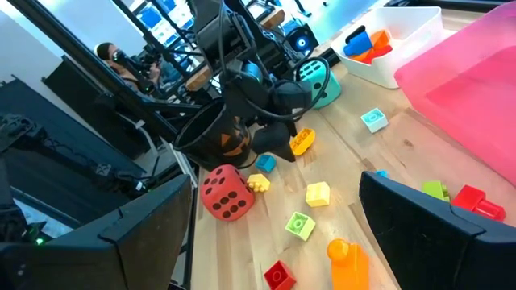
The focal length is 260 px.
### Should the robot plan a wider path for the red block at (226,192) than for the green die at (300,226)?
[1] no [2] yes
2

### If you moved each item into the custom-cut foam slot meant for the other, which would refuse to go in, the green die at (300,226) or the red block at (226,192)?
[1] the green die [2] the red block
2

